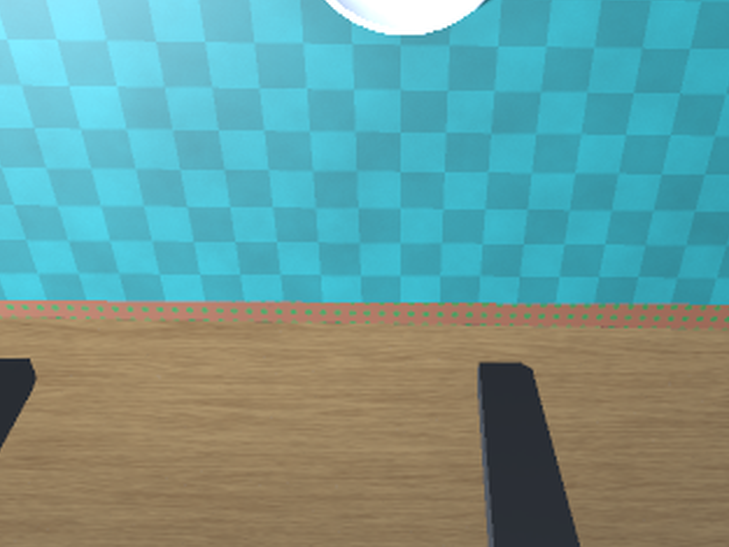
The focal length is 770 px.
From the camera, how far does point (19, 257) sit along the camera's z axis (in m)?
0.458

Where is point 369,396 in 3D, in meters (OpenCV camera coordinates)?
(0.011, 0.240, 1.523)

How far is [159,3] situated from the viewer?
363mm

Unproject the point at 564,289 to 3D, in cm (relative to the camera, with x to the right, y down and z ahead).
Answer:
(11.9, 1.0, 45.3)

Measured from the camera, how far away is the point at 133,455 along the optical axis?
1.656 m

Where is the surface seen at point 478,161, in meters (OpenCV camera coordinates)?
(0.061, -0.059, 0.404)

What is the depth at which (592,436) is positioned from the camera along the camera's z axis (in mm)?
1566

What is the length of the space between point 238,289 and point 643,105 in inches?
9.85

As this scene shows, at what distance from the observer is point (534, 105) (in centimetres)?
38.3

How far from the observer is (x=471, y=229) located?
0.430 m

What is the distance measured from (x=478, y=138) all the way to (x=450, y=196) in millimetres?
38

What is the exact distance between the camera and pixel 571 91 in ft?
1.236

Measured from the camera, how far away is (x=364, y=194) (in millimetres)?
420

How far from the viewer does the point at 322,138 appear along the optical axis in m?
0.401
